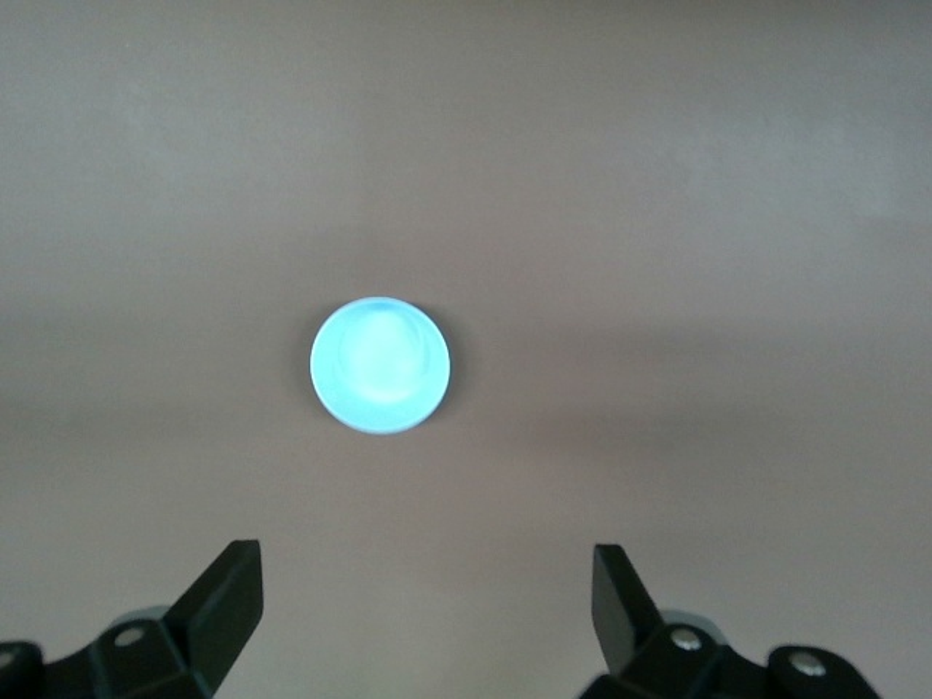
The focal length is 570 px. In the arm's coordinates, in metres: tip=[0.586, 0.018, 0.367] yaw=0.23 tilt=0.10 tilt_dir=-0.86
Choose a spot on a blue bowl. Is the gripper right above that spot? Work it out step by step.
Blue bowl: pixel (380, 366)
Spot straight below the gripper: (434, 340)
Gap right in the image ≈ -0.051 m
Gap up in the image ≈ -0.028 m
Image right, in the arm's axes = (cos(yaw), sin(yaw)) = (cos(0.23), sin(0.23)) = (0.974, 0.228)
Image up, in the arm's axes = (-sin(yaw), cos(yaw)) = (-0.228, 0.974)
Move = gap right × image right + gap up × image up = -0.051 × (0.974, 0.228) + (-0.028) × (-0.228, 0.974) = (-0.043, -0.039) m
Target = tip + move = (0.586, 0.018) + (-0.043, -0.039) = (0.543, -0.021) m
Distance to move = √((-0.043)² + (-0.039)²) = 0.058 m
Lined up (within 0.02 m)? 0.058 ≥ 0.02, so no
